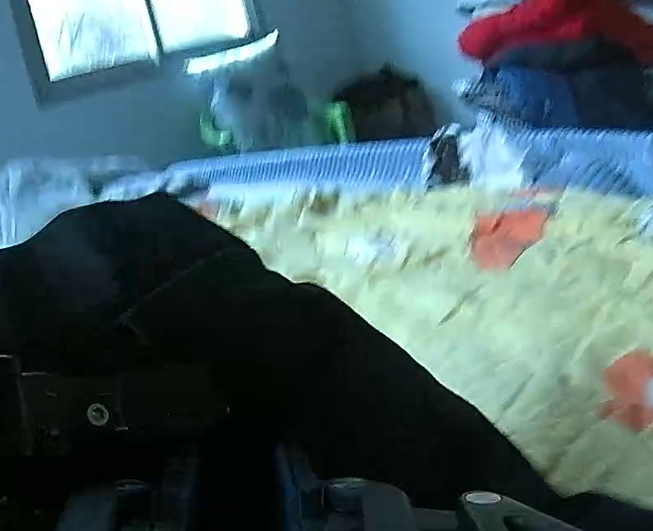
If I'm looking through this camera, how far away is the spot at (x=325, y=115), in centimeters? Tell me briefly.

The spot at (x=325, y=115) sits 244.0 centimeters from the camera.

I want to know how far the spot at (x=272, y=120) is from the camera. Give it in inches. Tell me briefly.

The z-distance from the camera to the spot at (x=272, y=120) is 92.1 inches.

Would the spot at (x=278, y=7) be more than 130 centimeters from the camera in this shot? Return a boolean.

true

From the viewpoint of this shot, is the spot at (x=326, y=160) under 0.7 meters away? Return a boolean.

false

